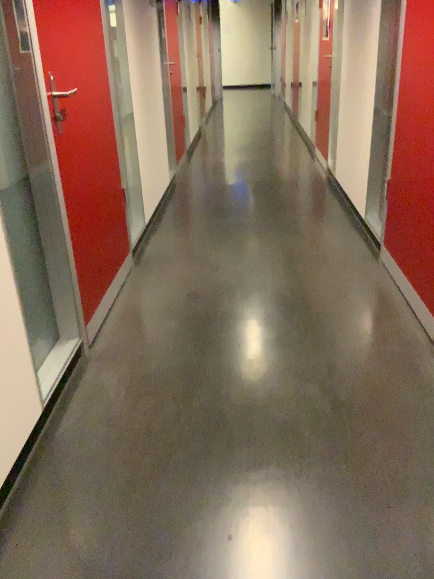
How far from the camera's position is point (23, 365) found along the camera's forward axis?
5.35 ft

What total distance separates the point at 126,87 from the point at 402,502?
271cm

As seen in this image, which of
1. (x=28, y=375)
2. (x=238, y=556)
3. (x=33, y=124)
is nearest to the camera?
(x=238, y=556)

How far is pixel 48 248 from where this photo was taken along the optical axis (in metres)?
2.05

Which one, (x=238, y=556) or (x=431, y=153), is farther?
(x=431, y=153)

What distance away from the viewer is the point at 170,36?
4.52 m

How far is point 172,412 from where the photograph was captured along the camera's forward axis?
1912mm

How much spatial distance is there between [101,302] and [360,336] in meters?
1.25

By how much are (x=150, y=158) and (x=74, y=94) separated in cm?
179

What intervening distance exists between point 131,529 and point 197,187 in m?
3.66

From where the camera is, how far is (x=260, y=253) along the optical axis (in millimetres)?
3269

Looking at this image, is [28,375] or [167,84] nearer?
[28,375]

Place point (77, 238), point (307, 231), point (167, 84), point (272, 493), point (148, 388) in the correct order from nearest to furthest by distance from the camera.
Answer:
1. point (272, 493)
2. point (148, 388)
3. point (77, 238)
4. point (307, 231)
5. point (167, 84)

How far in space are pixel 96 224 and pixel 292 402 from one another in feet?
4.08

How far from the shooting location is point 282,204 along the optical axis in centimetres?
421

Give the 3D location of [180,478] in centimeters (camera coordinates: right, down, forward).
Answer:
(-11, 58, 162)

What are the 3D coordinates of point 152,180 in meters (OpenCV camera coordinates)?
(-0.50, -0.85, 4.06)

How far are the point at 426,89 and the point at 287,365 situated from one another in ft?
4.29

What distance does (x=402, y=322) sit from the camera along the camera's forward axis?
2435 mm

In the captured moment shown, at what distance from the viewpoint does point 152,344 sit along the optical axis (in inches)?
92.6

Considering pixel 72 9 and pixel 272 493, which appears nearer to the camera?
pixel 272 493

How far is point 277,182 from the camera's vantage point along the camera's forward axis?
15.9 ft

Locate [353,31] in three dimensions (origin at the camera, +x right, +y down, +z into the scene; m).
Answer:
(0.97, -1.84, 3.66)
